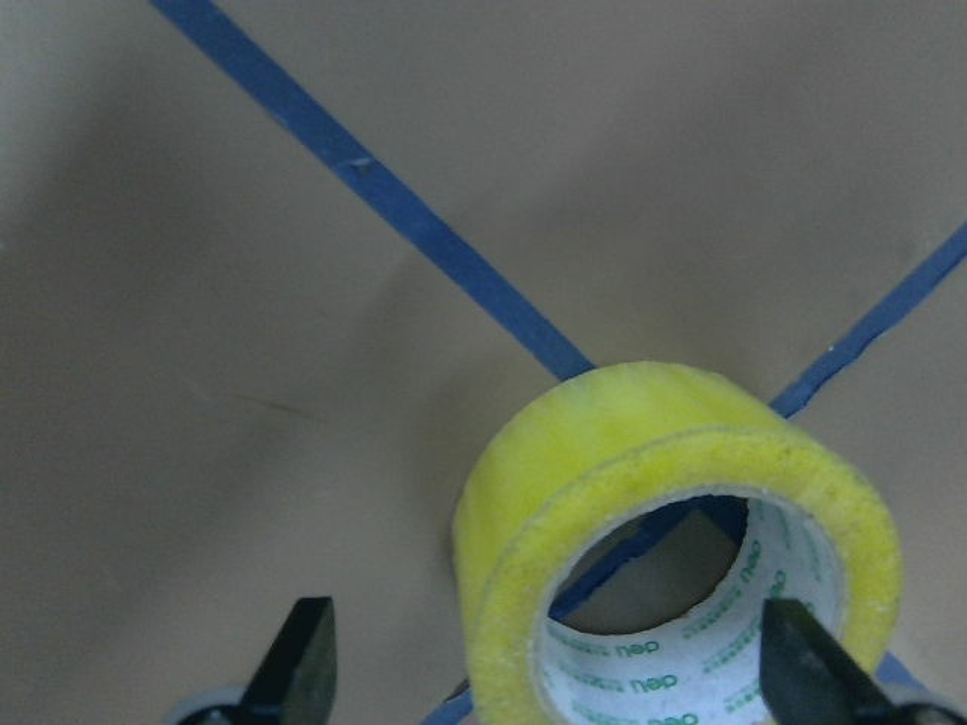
What is the forward (approach-axis) distance from the jaw tips to the tape @ <632, 438>? Report lengths in meters.
0.011m
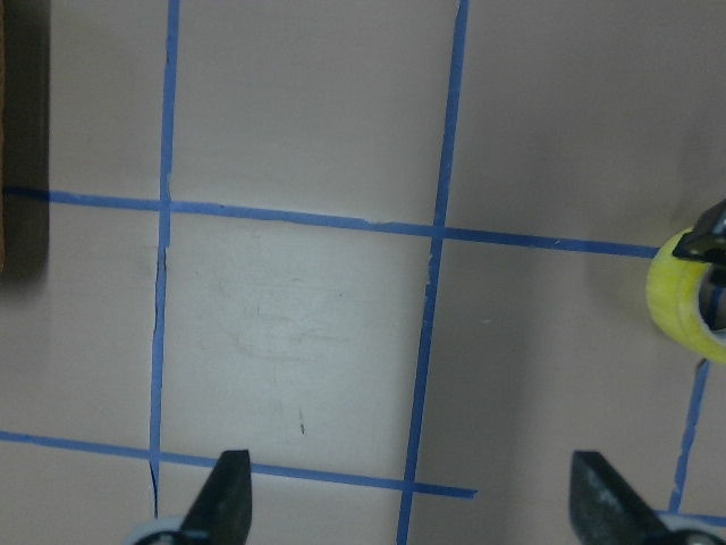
What is the forward (approach-axis) distance from the jaw tips to the tape @ <676, 278>?
A: 0.250m
B: 0.377m
A
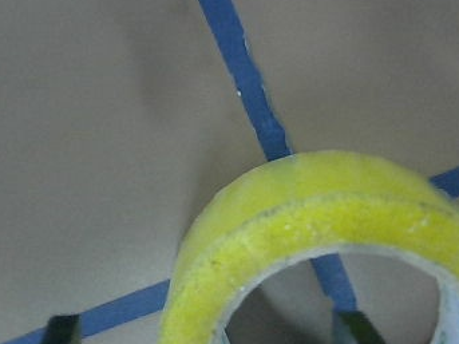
What is the forward (approach-axis) distance from the jaw tips to the tape @ <300, 206>? Report lengths in meters.
0.010m
